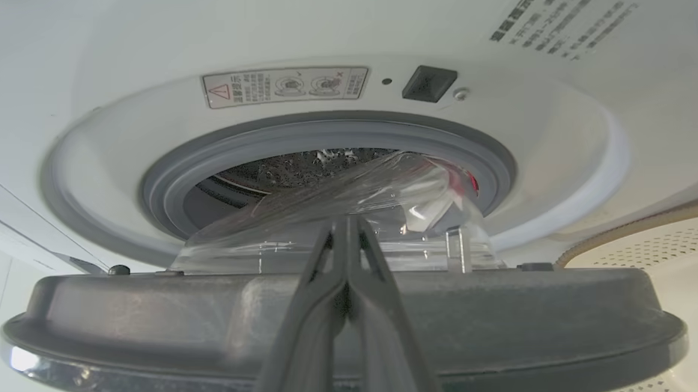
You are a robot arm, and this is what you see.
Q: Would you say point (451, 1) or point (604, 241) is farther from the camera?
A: Checking point (451, 1) against point (604, 241), the farther from the camera turns out to be point (604, 241).
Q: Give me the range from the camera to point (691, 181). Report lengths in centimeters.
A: The camera sees point (691, 181) at a depth of 29.8 centimeters.
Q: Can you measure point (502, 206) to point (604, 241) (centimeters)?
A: Measured in 3D, the distance from point (502, 206) to point (604, 241) is 15.5 centimeters.
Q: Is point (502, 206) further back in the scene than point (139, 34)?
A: Yes.
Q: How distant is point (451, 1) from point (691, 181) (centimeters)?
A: Straight-line distance, point (691, 181) to point (451, 1): 28.4 centimeters.
